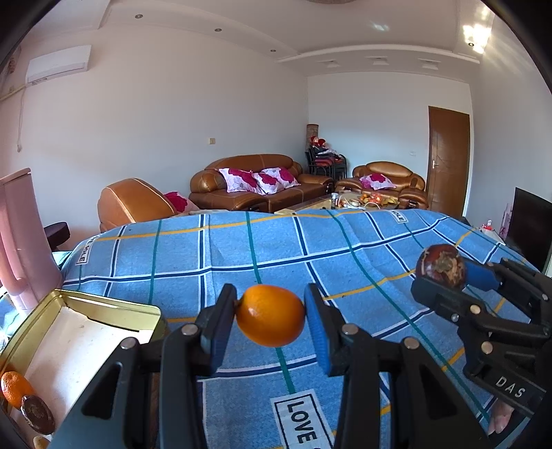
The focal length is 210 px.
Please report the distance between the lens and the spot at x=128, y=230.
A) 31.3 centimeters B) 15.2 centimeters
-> A)
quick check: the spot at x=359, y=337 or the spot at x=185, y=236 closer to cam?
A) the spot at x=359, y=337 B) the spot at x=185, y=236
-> A)
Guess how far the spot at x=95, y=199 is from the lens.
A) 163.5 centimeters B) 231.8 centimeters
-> A)
